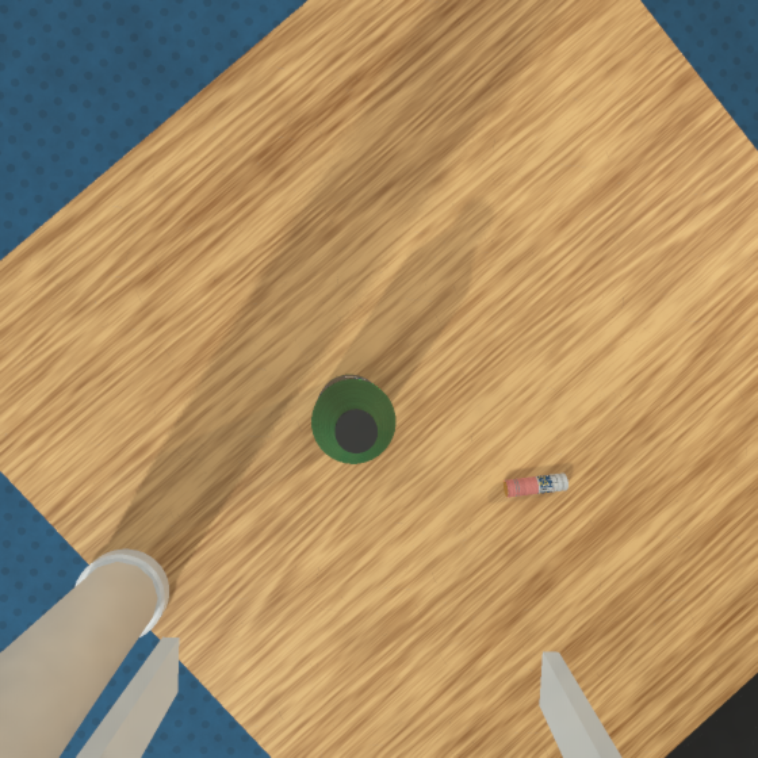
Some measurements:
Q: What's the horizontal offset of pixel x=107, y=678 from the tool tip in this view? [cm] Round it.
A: 21 centimetres to the left.
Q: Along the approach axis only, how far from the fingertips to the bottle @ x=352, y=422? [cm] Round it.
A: 29 centimetres.
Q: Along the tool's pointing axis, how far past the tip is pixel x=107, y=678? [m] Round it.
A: 0.34 metres.
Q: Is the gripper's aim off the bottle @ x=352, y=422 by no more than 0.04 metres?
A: Yes.
